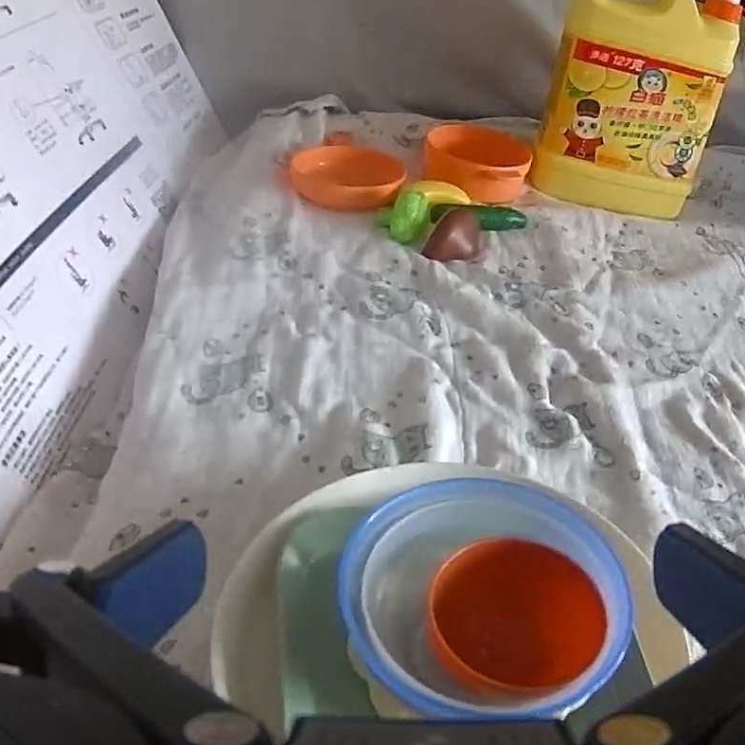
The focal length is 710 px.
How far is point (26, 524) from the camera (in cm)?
30.4
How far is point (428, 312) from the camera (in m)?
0.447
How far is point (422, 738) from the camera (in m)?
0.060
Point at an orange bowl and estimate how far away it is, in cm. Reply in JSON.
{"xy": [505, 157], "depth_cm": 60.5}
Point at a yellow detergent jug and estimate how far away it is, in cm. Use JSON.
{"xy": [643, 71], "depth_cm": 53.1}
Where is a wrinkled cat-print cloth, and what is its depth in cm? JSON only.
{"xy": [690, 370], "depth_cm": 44.0}
